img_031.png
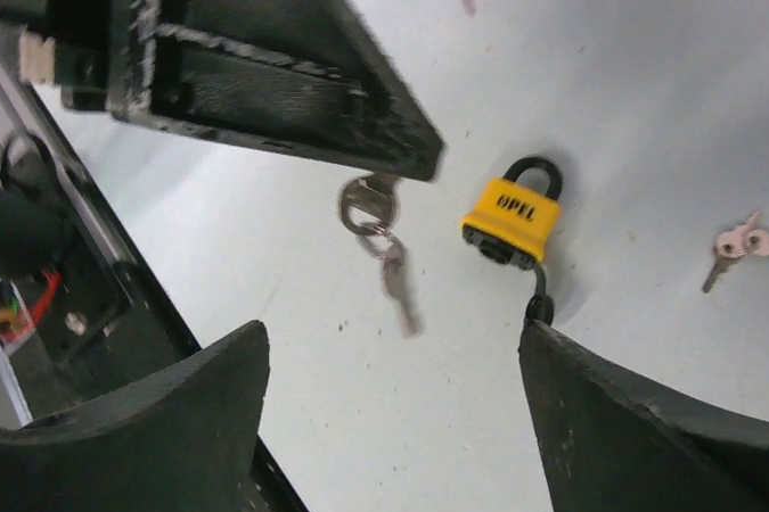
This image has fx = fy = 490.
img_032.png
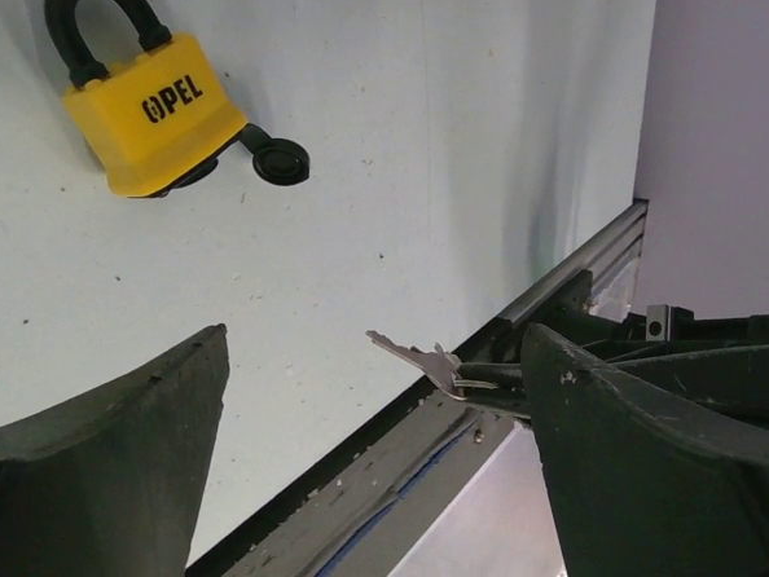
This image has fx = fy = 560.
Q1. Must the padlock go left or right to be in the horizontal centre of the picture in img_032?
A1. Right.

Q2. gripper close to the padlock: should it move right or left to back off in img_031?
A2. Left.

